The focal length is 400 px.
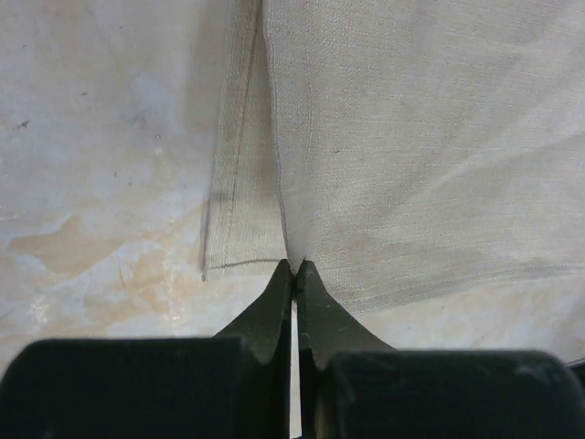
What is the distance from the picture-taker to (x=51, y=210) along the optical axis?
158 millimetres

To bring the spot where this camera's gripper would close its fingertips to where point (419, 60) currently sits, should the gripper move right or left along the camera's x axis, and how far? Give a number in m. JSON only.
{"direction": "right", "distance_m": 0.052}

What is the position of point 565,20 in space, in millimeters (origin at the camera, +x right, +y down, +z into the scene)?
(124, -90, 176)

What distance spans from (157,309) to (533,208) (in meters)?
0.232

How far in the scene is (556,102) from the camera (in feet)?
0.669

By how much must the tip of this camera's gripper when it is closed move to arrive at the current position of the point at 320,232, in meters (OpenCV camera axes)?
(0.012, -0.013, 0.050)

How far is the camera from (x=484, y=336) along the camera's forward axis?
0.346 meters

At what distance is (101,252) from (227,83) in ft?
0.310

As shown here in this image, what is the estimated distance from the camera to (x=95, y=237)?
0.172m

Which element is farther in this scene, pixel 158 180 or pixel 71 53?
pixel 158 180

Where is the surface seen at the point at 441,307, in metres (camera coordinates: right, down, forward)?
(0.112, 0.066, 0.295)

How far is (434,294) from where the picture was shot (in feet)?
0.864

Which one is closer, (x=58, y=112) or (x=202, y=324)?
(x=58, y=112)

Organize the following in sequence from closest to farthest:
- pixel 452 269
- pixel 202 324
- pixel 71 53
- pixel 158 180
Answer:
pixel 71 53 → pixel 158 180 → pixel 202 324 → pixel 452 269

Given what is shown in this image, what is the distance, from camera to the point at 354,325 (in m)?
0.087

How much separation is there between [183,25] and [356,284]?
159 millimetres

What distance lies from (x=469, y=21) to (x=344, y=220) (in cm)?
10.3

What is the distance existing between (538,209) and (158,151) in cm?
23.0

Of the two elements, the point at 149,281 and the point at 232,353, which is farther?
the point at 149,281

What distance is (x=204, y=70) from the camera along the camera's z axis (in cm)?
14.4

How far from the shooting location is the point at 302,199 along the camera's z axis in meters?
0.185

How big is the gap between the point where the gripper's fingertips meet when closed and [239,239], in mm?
56

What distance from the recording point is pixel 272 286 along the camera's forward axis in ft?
0.375

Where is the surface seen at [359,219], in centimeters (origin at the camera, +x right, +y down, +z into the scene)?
(3.5, 0.0, 20.3)

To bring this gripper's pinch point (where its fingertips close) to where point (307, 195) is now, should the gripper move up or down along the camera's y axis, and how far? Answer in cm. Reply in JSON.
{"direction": "up", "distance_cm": 3.1}

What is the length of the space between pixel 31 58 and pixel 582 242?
0.343 m

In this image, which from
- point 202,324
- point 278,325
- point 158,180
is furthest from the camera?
point 202,324
